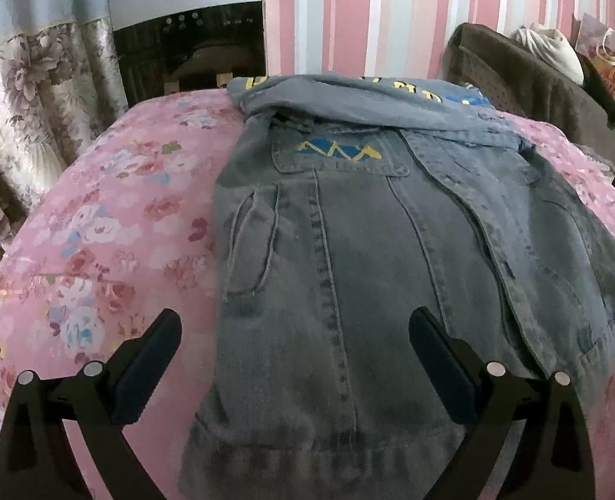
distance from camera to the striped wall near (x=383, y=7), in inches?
Around 24 inches
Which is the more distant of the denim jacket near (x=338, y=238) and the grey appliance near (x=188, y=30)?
The grey appliance
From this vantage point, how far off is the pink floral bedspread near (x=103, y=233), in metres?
Around 0.19 metres
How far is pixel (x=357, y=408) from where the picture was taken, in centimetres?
Around 10 centimetres
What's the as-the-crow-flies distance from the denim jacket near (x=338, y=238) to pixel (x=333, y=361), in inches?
Around 3 inches
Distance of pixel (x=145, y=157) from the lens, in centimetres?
Around 27 centimetres
